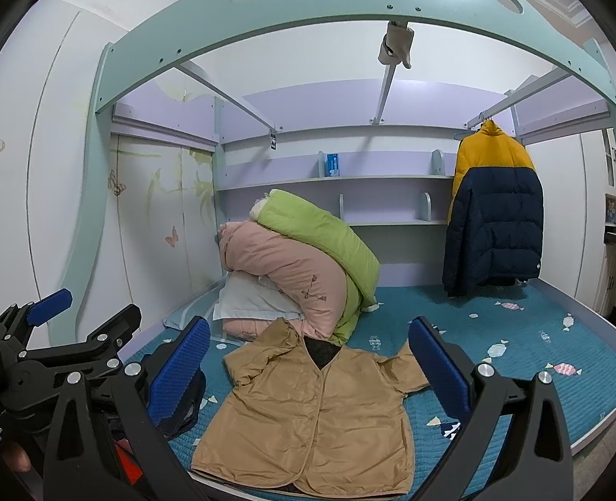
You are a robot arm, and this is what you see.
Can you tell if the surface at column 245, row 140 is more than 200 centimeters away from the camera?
No.
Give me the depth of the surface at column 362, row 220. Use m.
That's 1.238 meters.
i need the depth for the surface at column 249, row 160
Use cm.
134.3 centimeters from the camera.
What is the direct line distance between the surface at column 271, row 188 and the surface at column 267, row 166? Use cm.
About 13.7 centimeters, straight-line.
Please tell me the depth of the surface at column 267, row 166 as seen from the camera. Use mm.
1315 millimeters or so.
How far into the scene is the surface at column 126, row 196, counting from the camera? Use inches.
It's roughly 28.0 inches from the lens.
